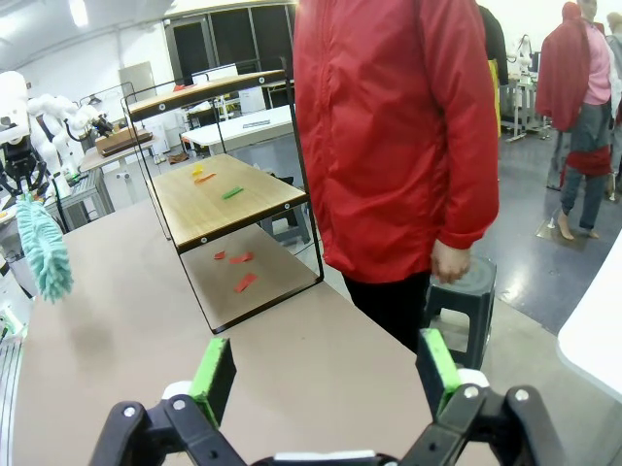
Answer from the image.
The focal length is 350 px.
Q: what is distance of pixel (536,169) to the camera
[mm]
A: About 2766 mm.
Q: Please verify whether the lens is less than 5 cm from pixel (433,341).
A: No.
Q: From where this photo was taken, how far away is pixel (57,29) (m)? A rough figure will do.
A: About 3.52 m.
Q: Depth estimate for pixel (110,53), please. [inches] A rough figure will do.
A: About 186 in.
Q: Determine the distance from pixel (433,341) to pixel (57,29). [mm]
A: About 6075 mm.
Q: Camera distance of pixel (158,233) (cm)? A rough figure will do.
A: About 87 cm.
